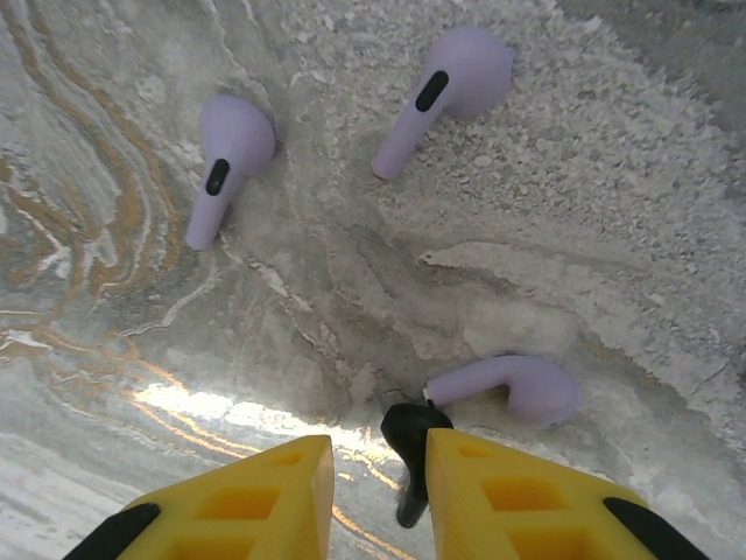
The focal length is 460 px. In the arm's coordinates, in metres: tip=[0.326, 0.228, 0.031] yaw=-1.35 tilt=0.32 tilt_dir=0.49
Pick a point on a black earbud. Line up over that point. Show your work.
Black earbud: pixel (408, 443)
Where the gripper would land: (384, 425)
Gap right in the picture: about 0.005 m
Gap up in the picture: about -0.003 m
Picture right, in the arm's axes = (cos(yaw), sin(yaw)) = (cos(-1.35), sin(-1.35)) = (0.219, -0.976)
Picture up, in the arm's axes = (-sin(yaw), cos(yaw)) = (0.976, 0.219)
Move = gap right * picture right + gap up * picture up = 0.005 * (0.219, -0.976) + (-0.003) * (0.976, 0.219) = (-0.002, -0.006) m
Target = tip + move = (0.326, 0.228) + (-0.002, -0.006) = (0.324, 0.222) m
Distance to move = sqrt((-0.002)^2 + (-0.006)^2) = 0.006 m
Lined up already (within 0.02 m)? 0.006 < 0.02, so yes
